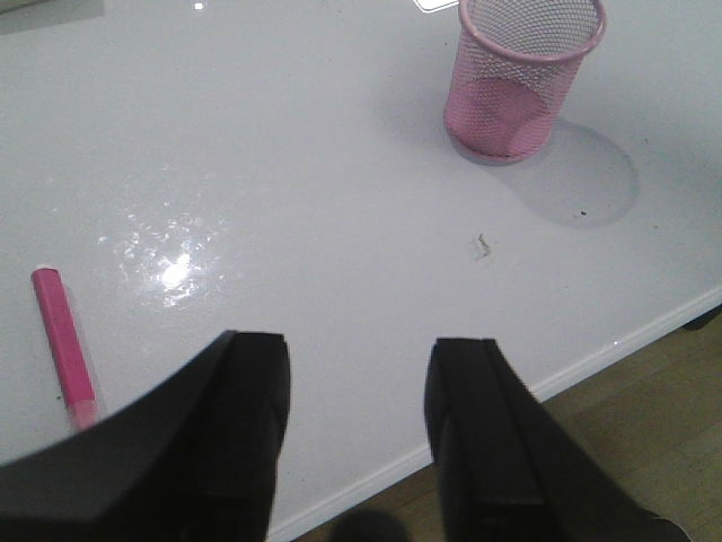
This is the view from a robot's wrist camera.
From the lens, pixel (329, 267) is about 364mm away.
Relative to the camera, pixel (317, 463) sits at a depth of 306mm.
The distance between the lens and pixel (238, 341) is 110mm.
The nearer to the camera, of pixel (481, 378) and pixel (9, 347), is pixel (481, 378).
Pixel (650, 43) lies at roughly 463mm from the camera.
Pixel (329, 267) and pixel (238, 341) are 254mm apart.
The camera is separated from pixel (105, 325) by 344mm.
